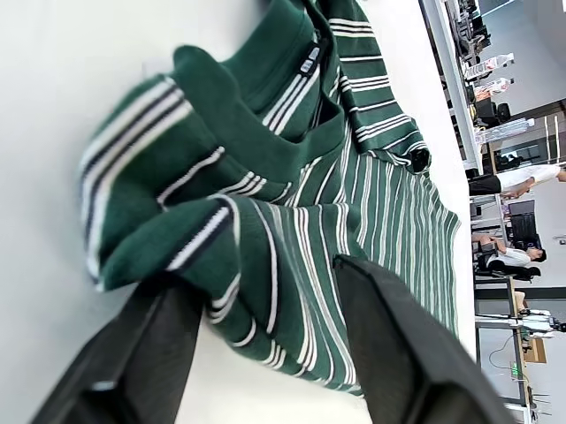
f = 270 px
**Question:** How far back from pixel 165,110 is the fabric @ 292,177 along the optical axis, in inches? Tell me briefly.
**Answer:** Approximately 2.1 in.

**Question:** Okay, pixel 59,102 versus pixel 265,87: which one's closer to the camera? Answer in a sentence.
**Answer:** Pixel 59,102 is closest.

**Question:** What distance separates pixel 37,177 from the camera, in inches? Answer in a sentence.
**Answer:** The depth is 3.0 in.

